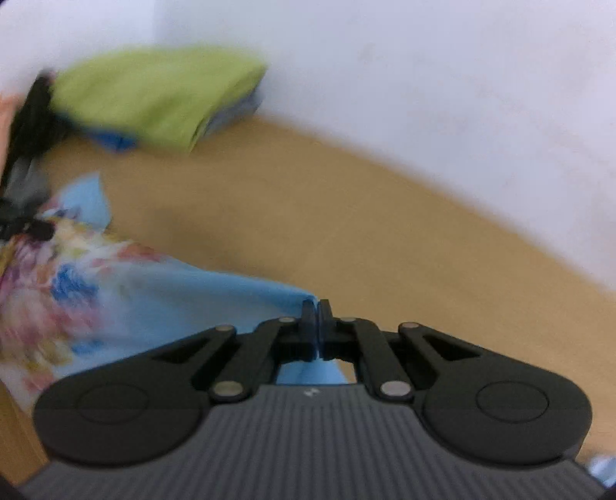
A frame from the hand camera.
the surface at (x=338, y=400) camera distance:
5.6 cm
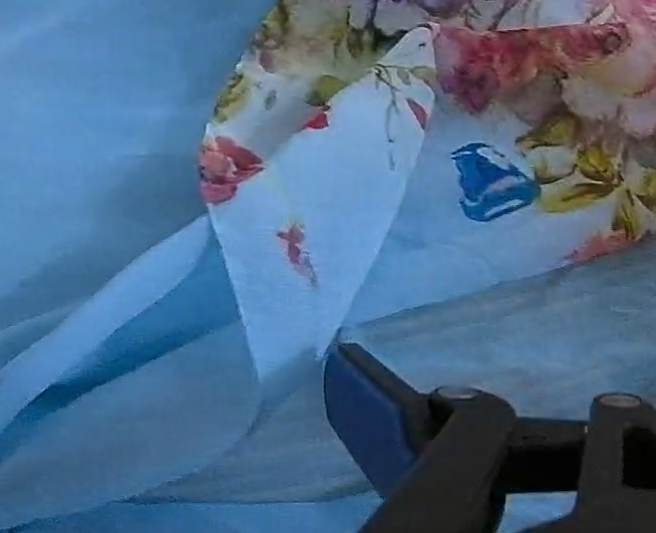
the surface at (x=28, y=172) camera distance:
20.9 cm
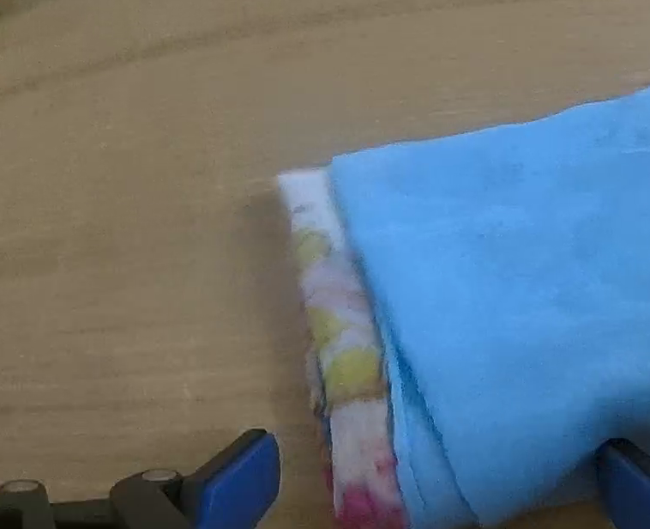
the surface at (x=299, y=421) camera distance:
19.6 cm
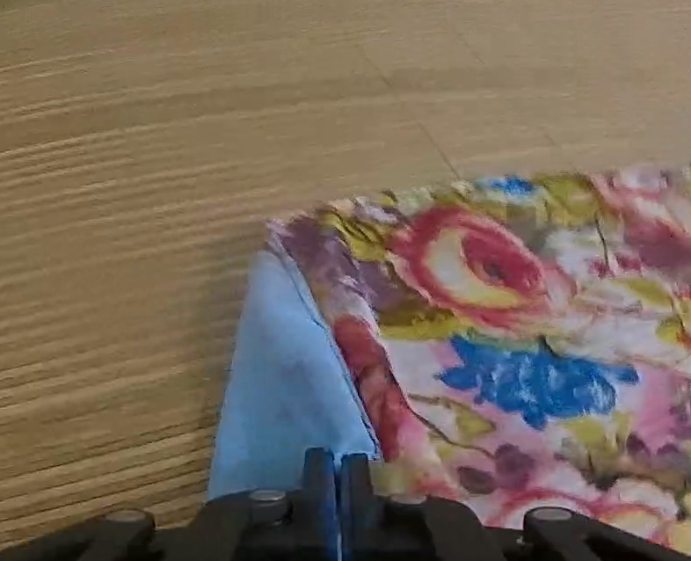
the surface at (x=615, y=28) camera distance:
41.7 cm
